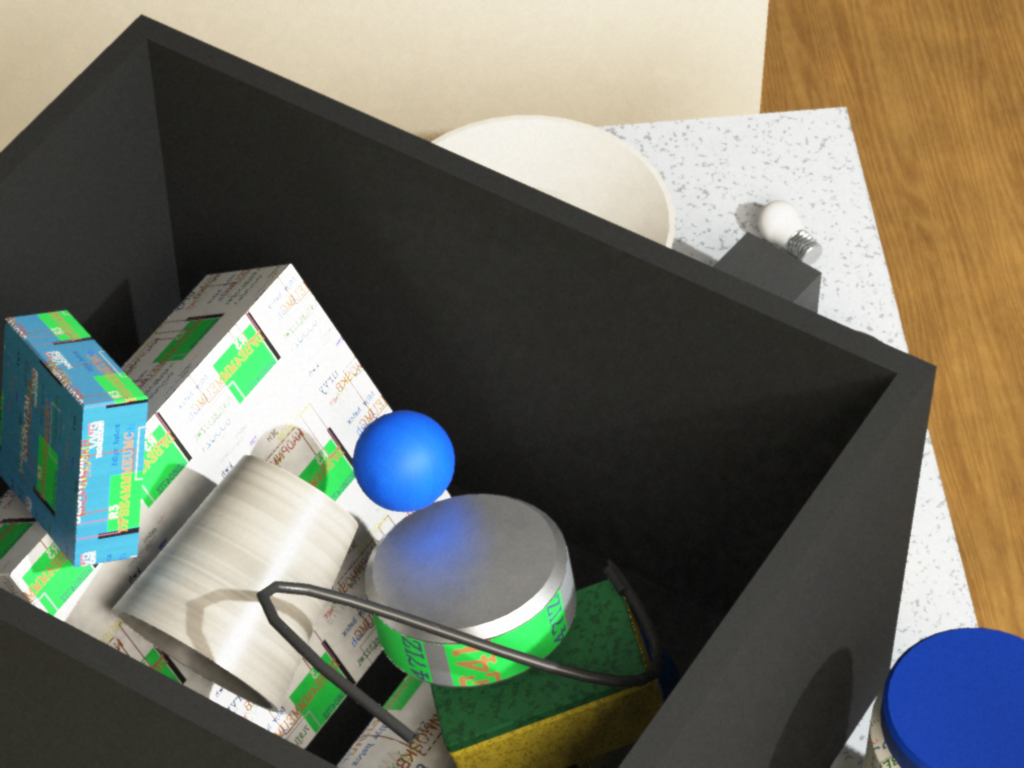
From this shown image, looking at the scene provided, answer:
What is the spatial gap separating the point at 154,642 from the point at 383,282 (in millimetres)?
212

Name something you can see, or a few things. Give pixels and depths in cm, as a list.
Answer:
- box (72, 437): 122.1 cm
- cup (227, 576): 123.4 cm

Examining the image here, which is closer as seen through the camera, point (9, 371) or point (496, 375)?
point (9, 371)

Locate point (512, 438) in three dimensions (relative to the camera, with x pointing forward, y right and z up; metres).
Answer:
(1.433, 0.000, -0.025)

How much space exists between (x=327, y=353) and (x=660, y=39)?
2.167 feet

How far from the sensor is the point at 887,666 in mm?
1405

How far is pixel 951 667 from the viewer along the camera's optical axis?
4.063 feet

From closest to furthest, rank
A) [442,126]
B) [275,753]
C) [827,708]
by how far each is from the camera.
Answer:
1. [275,753]
2. [827,708]
3. [442,126]

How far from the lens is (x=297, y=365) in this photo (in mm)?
1357

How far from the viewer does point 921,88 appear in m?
2.814

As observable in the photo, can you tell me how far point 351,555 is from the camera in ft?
4.504

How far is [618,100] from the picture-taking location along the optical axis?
200.9 cm

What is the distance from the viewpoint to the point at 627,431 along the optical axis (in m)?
1.378

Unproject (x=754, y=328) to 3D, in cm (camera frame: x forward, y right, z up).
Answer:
(127.9, 10.1, 2.3)

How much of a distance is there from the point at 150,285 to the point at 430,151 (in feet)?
0.683

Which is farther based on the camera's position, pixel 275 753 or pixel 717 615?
pixel 717 615

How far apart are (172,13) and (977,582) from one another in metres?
0.883

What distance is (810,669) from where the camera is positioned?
1.274m
